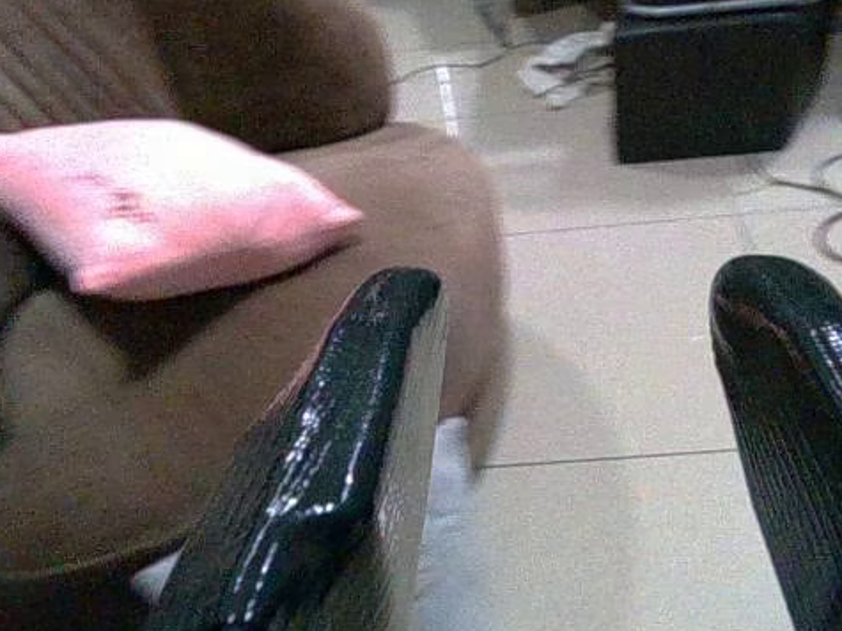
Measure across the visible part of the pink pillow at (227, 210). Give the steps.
Physical span ≈ 35.6 cm
Opposite edges: (2, 210), (357, 210)
Span in the image = 357 − 2 = 355 px
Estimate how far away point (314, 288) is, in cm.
74.1
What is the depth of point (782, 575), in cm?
7.9
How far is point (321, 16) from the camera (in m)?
0.986
